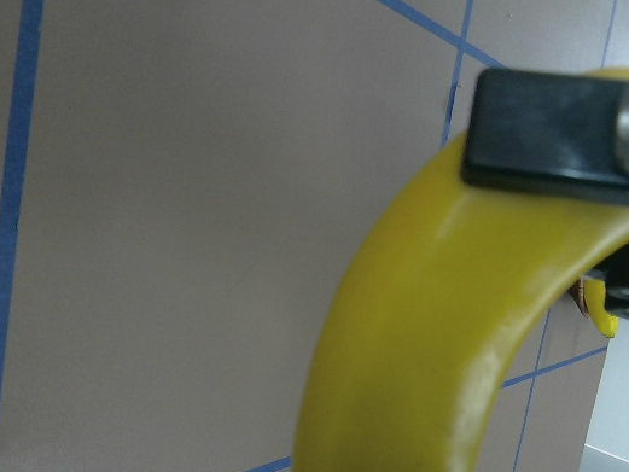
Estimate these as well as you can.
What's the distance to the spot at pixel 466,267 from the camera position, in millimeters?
114 millimeters.

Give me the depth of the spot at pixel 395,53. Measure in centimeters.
48.1 centimeters.

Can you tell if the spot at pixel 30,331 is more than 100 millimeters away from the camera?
Yep.

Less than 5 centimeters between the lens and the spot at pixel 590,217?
Nope.

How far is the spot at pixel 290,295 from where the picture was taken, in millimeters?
442 millimeters.

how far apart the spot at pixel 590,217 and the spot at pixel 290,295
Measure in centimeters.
34.6 centimeters.

